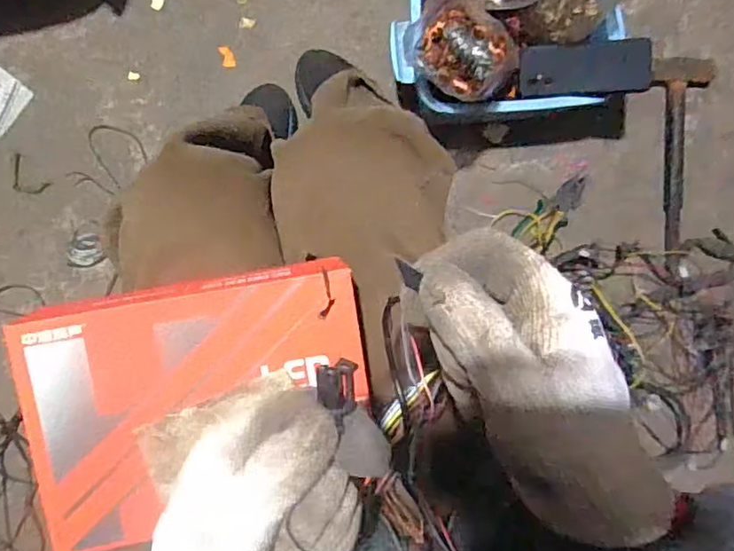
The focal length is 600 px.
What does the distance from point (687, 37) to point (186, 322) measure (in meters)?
0.87

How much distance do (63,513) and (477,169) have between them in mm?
721

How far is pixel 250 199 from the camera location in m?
0.45

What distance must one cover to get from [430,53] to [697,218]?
51.2cm

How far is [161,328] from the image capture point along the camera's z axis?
36.6 cm

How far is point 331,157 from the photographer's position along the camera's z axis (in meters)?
0.44

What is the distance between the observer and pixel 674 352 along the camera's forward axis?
915mm

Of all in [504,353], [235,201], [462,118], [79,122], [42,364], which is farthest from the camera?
[79,122]

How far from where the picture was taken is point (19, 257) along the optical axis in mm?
894

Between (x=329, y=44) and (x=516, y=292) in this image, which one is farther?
(x=329, y=44)

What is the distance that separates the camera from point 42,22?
893mm

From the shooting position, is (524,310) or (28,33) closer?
(524,310)

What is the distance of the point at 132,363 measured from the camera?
14.35 inches

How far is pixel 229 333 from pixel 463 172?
0.62 metres

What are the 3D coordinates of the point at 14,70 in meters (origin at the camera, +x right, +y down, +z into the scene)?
(-0.542, -0.315, 0.892)

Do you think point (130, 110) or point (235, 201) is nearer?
point (235, 201)

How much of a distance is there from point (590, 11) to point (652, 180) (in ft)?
0.95

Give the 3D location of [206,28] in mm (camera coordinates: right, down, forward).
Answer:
(-246, -376, 893)

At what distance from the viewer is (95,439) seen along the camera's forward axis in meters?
0.36

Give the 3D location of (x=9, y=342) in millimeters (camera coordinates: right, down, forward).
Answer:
(-212, 40, 348)

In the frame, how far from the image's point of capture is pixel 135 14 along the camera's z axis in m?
0.90

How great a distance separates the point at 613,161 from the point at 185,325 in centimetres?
75.0

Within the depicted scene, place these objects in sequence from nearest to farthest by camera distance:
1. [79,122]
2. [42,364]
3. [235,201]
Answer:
[42,364] → [235,201] → [79,122]
